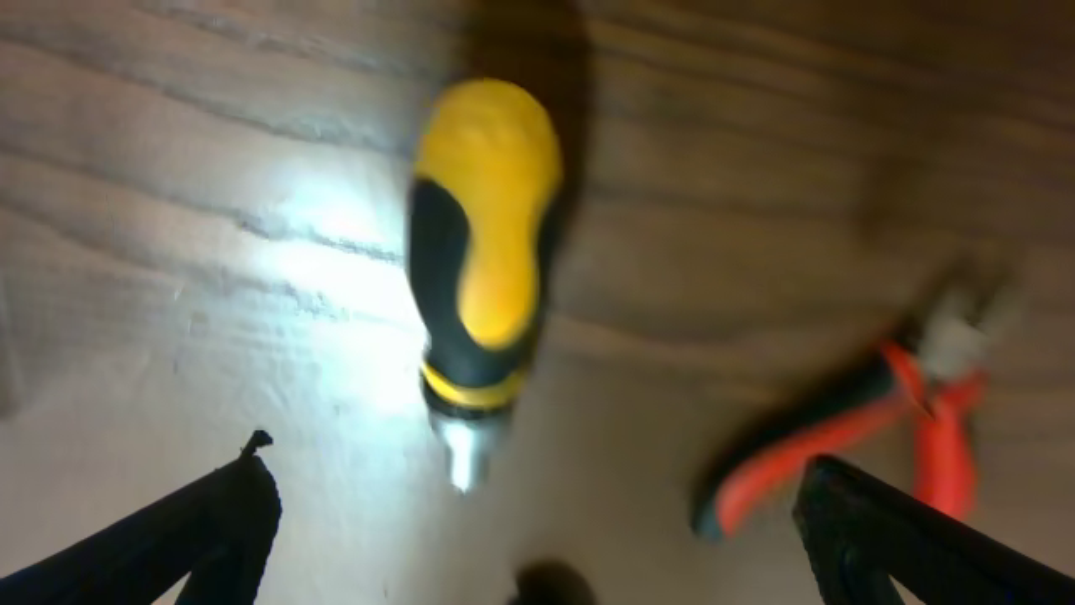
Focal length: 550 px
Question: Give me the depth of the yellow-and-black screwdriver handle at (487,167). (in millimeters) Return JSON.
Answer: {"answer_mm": 93}

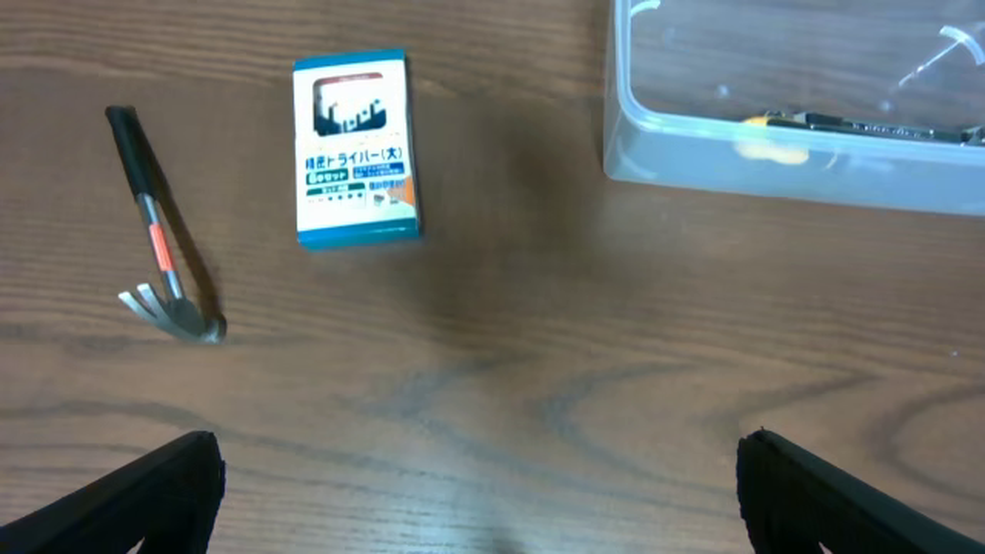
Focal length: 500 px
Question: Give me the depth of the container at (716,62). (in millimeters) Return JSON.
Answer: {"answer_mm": 369}

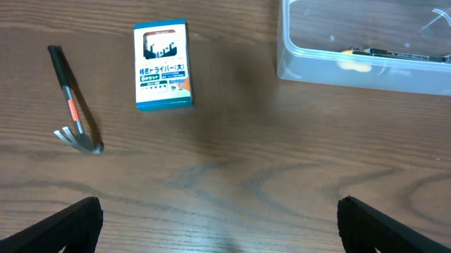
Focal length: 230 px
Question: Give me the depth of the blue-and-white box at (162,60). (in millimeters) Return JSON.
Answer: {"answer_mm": 326}

